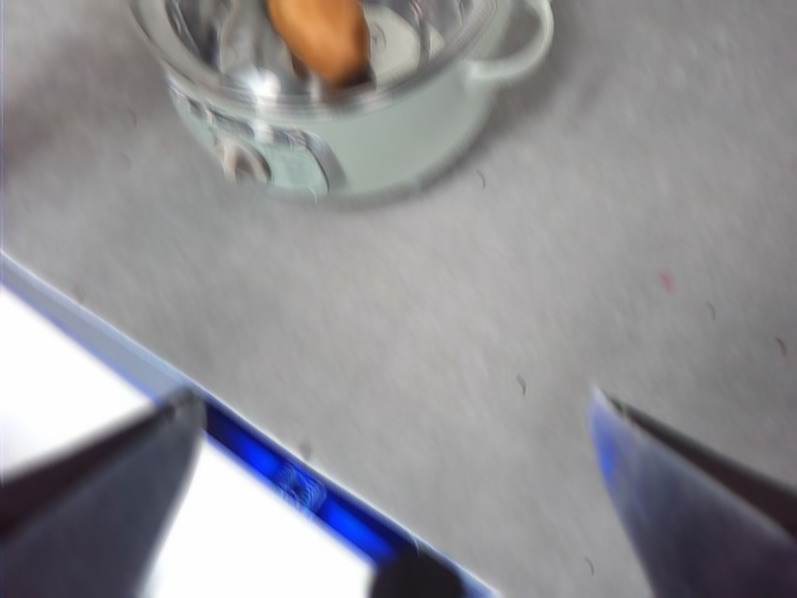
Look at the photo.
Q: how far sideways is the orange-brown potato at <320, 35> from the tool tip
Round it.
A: 0.06 meters left
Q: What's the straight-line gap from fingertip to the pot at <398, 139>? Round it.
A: around 0.26 meters
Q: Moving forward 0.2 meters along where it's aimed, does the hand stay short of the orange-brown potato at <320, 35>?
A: yes
